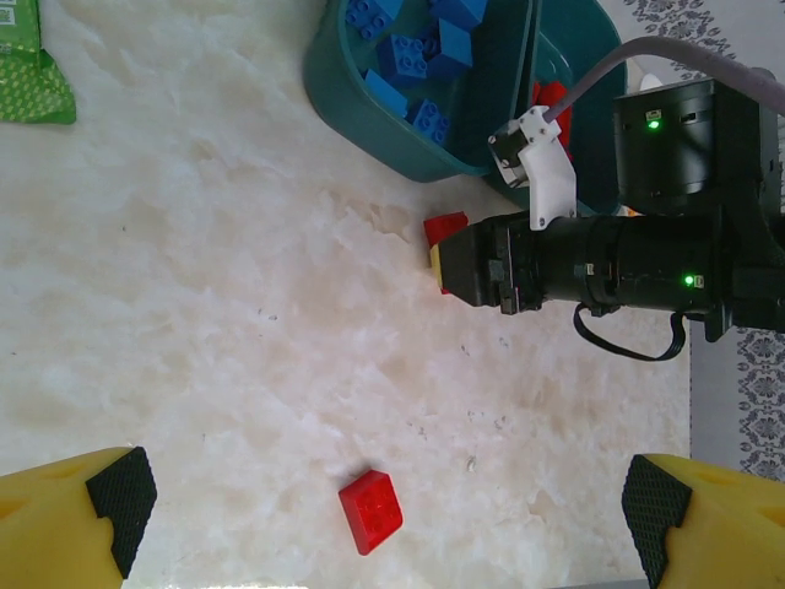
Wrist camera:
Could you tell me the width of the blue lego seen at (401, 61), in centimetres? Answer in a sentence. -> The blue lego seen at (401, 61) is roughly 3.7 centimeters across.
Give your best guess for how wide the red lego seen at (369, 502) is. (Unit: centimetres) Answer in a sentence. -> From the image, the width of the red lego seen at (369, 502) is estimated at 3.6 centimeters.
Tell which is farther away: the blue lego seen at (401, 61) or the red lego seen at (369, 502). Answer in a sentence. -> Out of the blue lego seen at (401, 61) and the red lego seen at (369, 502), the one further from the camera is the blue lego.
